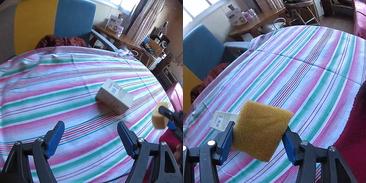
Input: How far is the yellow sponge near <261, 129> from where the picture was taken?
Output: It's roughly 9.3 cm from the lens.
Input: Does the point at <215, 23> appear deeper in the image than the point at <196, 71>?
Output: Yes
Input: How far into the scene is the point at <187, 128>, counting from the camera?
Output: About 30.2 cm.
